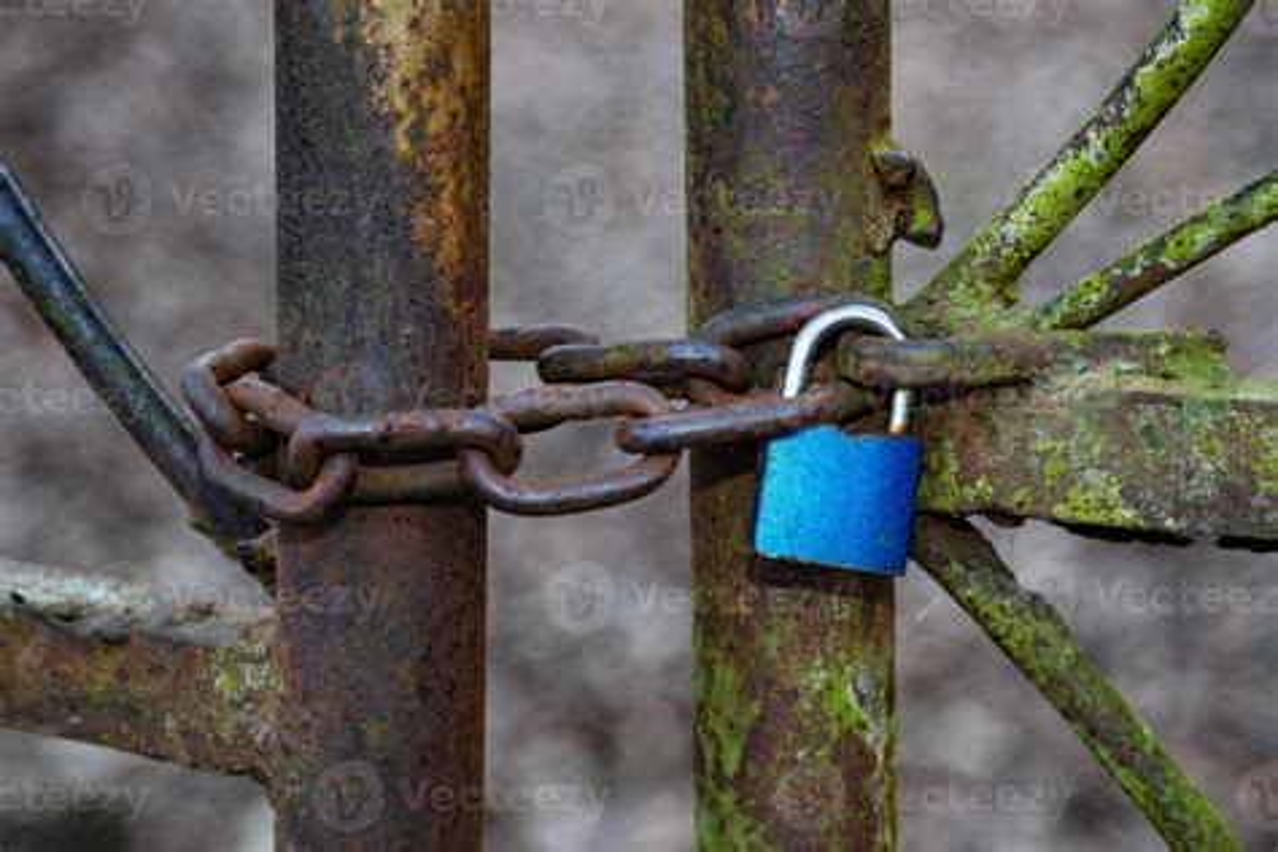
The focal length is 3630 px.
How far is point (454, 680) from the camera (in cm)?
91.3
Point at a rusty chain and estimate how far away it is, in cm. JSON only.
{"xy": [492, 432], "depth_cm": 85.5}
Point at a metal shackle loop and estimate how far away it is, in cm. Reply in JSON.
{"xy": [839, 324], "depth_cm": 88.6}
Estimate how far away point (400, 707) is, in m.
0.905
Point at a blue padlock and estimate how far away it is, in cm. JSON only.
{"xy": [839, 473], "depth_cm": 88.4}
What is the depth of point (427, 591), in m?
0.903
